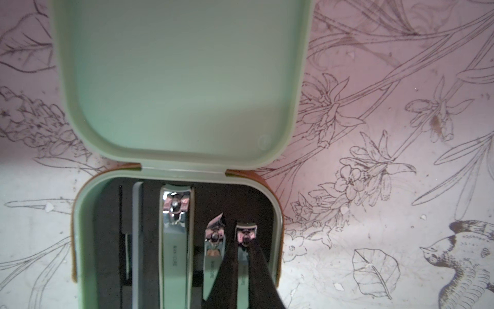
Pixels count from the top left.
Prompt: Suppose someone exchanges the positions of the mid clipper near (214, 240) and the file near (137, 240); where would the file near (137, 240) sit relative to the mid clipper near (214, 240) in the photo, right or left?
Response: Right

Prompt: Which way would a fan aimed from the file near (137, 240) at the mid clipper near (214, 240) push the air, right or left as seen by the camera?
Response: Right

